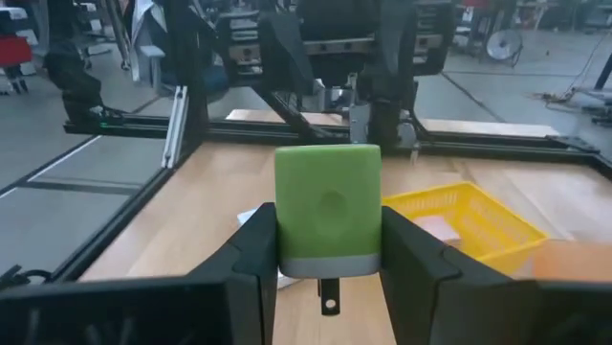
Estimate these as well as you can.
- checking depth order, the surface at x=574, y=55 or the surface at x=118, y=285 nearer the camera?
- the surface at x=118, y=285
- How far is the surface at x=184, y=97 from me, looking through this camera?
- 54.9 centimeters
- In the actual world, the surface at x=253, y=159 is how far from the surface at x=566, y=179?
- 52.3 centimeters
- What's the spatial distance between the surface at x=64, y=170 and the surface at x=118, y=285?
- 240.5 centimeters
